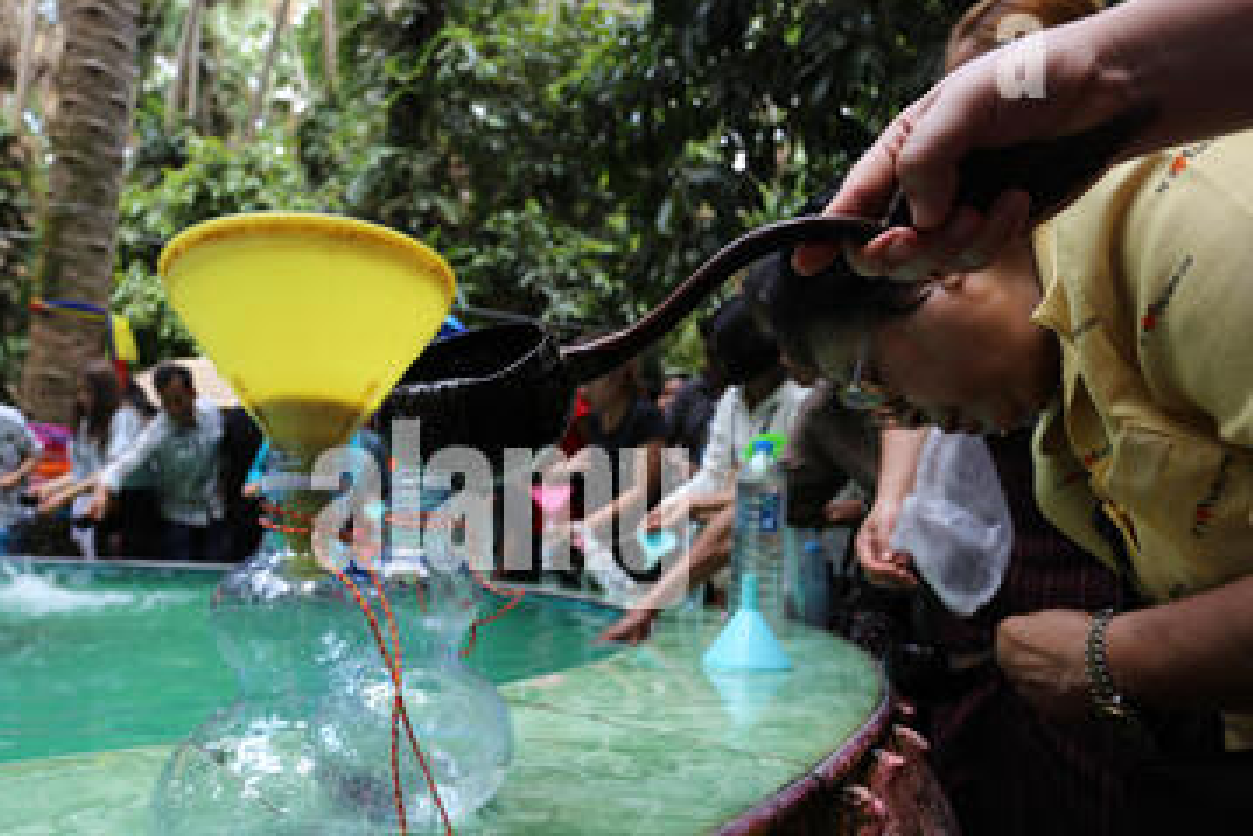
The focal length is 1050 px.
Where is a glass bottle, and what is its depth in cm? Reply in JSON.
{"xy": [271, 760], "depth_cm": 48.3}
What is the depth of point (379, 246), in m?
0.46
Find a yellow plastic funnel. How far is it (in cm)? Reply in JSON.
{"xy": [306, 316], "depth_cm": 46.4}
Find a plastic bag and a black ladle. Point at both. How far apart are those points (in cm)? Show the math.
Plastic bag: at (957, 522), depth ≈ 108.5 cm
Black ladle: at (544, 372), depth ≈ 52.2 cm
Offset across the image ≈ 45.4 cm
Depth offset = 108.5 − 52.2 = 56.3 cm
Total distance = √(offset across the image² + depth offset²) = √(45.4² + 56.3²) = 72.3 cm
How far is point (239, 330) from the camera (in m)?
0.47
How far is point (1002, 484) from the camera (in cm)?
107.7
